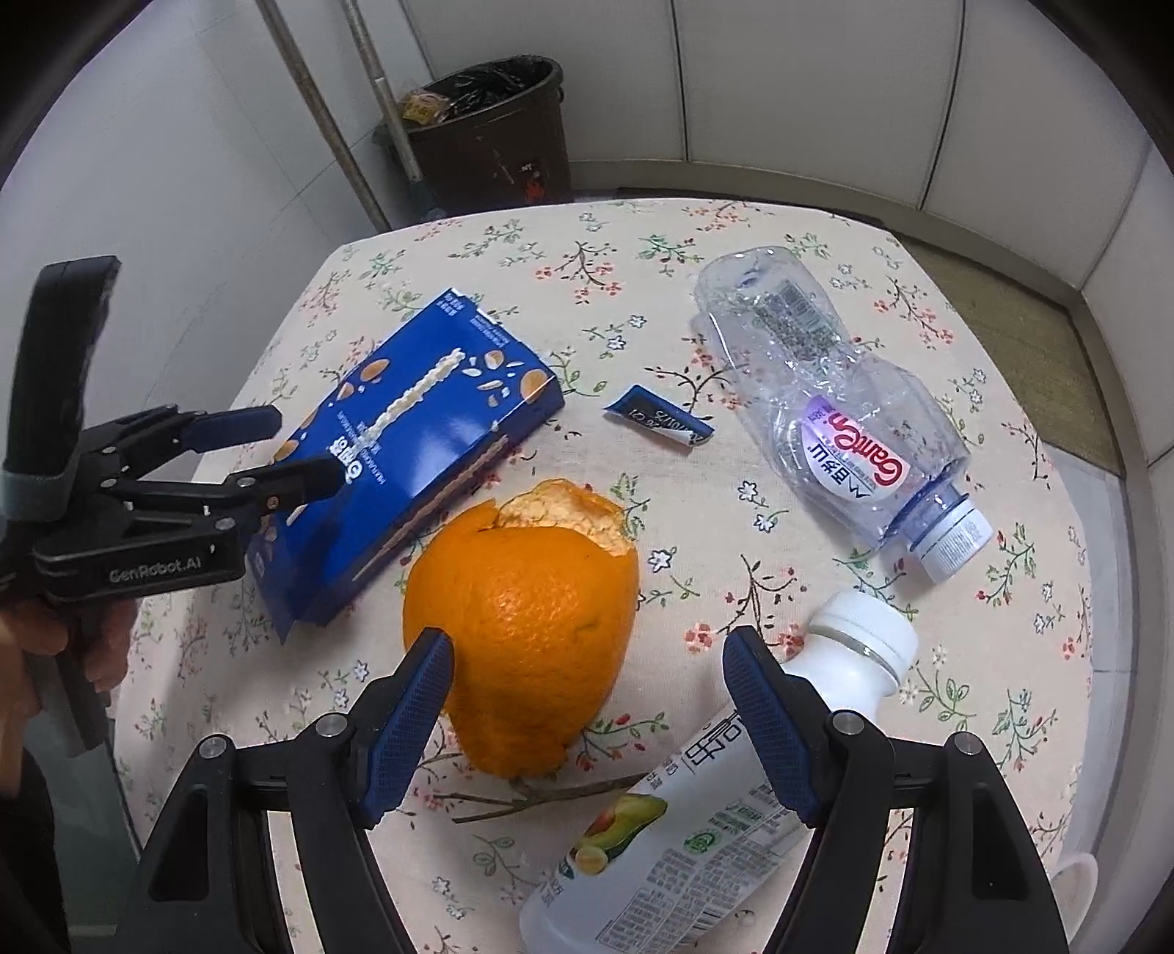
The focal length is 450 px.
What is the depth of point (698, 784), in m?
0.11
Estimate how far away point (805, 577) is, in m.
0.16
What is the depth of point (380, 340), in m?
0.23
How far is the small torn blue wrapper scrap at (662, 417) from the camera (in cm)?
19.7
